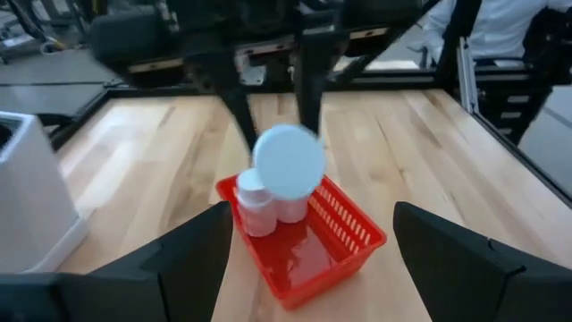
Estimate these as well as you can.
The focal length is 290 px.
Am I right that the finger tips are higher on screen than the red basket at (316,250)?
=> yes
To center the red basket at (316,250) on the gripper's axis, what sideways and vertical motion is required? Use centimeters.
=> right by 2.1 cm / down by 14.4 cm
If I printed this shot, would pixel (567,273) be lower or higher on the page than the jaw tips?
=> lower
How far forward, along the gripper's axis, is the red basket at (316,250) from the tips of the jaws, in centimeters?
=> 17.1 cm
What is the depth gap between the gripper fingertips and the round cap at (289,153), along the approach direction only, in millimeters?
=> 41 mm
